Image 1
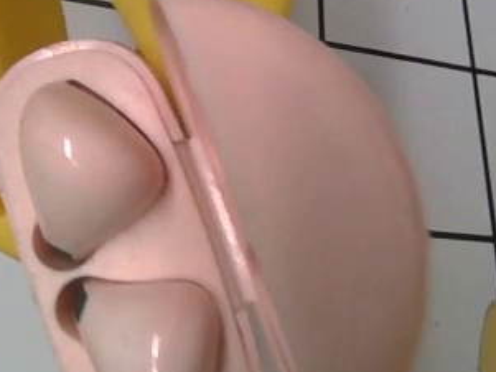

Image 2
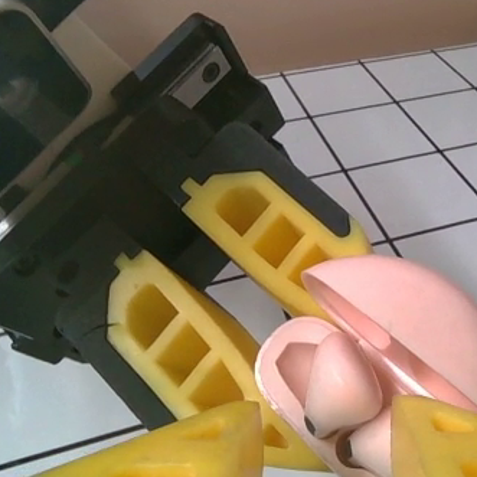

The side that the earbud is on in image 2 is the right.
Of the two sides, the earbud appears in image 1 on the left.
